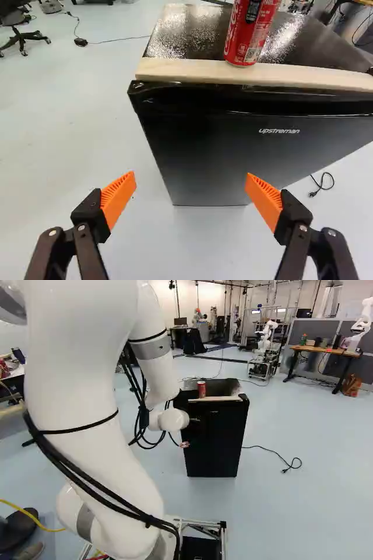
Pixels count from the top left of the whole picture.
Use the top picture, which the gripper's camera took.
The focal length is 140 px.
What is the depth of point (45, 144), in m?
0.985
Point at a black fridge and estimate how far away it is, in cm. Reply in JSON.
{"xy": [204, 152], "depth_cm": 31.2}
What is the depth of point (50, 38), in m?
1.965
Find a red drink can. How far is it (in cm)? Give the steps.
Pixel: (251, 34)
Edges: (229, 26), (267, 34)
Span in the image = √((267 - 229)² + (34 - 26)²) = 39 px
Physical span ≈ 5.3 cm
Depth = focal length × physical span / span in the image = 140 × 5.3 / 39 = 19.0 cm
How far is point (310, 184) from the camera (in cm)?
99.1
